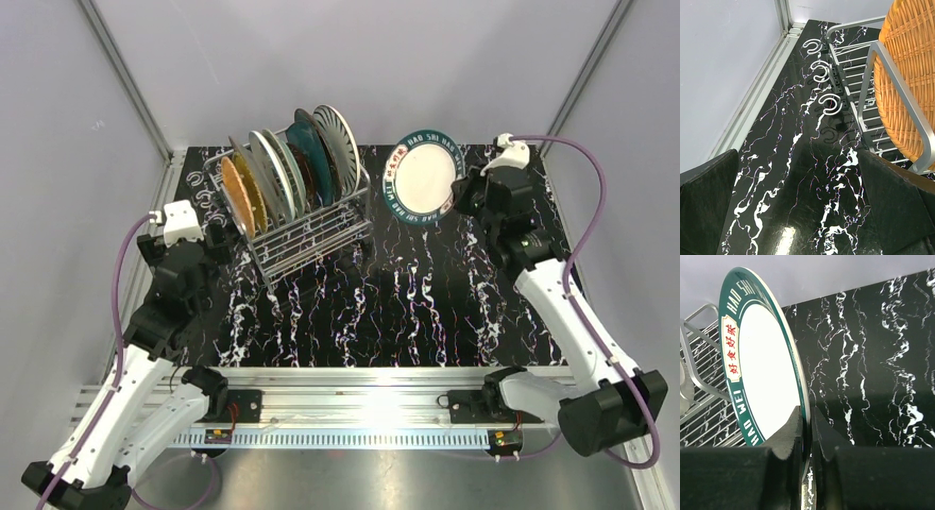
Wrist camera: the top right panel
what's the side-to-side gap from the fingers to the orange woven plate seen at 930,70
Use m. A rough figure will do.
0.12 meters right
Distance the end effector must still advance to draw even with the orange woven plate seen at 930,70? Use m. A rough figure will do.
around 0.08 meters
